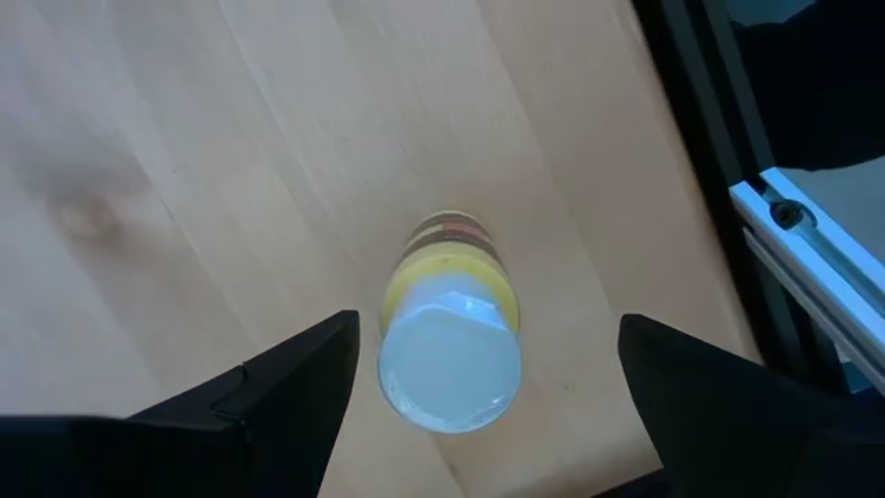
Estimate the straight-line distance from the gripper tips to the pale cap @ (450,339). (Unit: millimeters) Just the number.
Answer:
30
